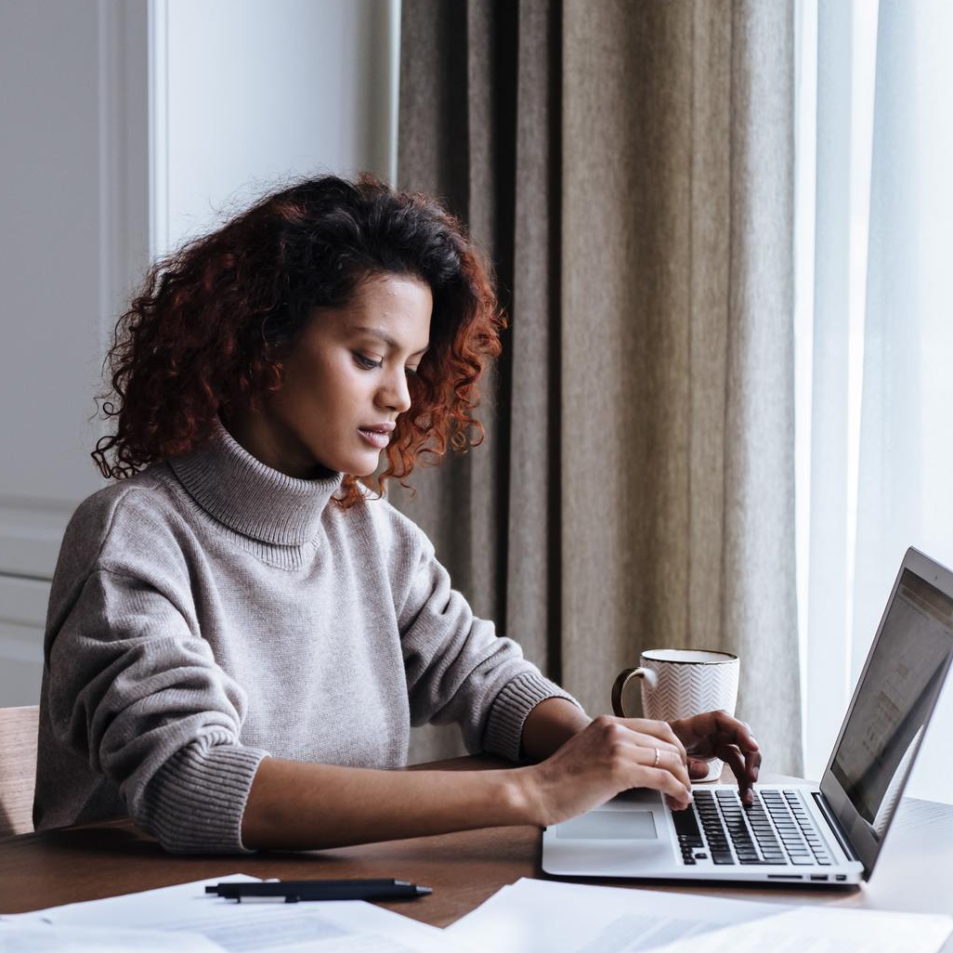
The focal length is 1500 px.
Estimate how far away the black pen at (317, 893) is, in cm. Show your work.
Edge pixels: (205, 893), (431, 889)
Actual span parallel to the image plane ≈ 14.9 cm
Span in pixels = √((431 − 205)² + (893 − 889)²) = 226 px
Depth = focal length × actual span / span in pixels = 1500 × 14.9 / 226 = 98.9 cm
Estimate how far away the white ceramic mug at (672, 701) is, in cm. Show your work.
Edge pixels: (702, 650), (702, 781)
Actual span parallel to the image plane ≈ 11.5 cm
Span in pixels = 781 − 650 = 131 px
Depth = focal length × actual span / span in pixels = 1500 × 11.5 / 131 = 131.7 cm
